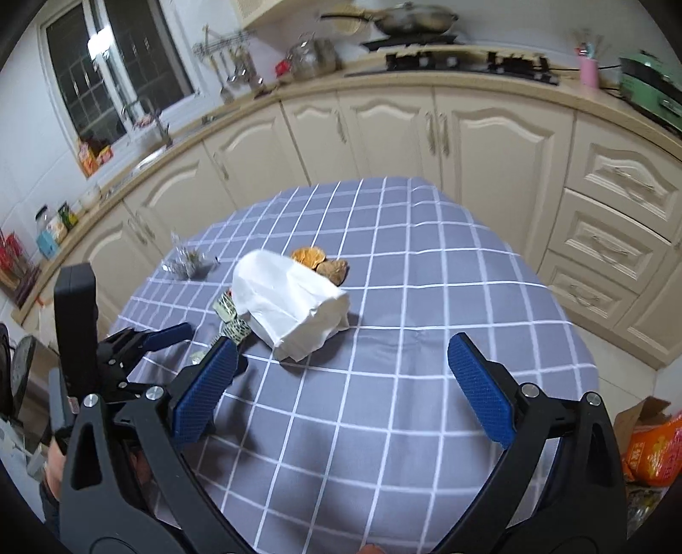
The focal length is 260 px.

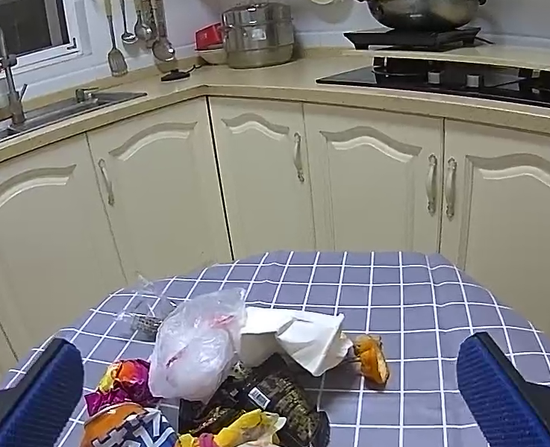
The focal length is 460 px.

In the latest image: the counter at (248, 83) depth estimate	137.4 centimetres
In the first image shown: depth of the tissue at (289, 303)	17.5 centimetres
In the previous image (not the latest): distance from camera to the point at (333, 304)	17.9 centimetres
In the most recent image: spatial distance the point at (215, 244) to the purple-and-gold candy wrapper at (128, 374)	128.7 centimetres
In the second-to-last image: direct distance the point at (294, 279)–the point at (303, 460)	13.1 centimetres
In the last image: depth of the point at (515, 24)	118.8 centimetres
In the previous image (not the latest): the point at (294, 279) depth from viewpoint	19.2 centimetres
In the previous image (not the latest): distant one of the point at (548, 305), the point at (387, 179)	the point at (387, 179)
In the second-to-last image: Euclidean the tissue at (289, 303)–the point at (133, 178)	108.7 centimetres
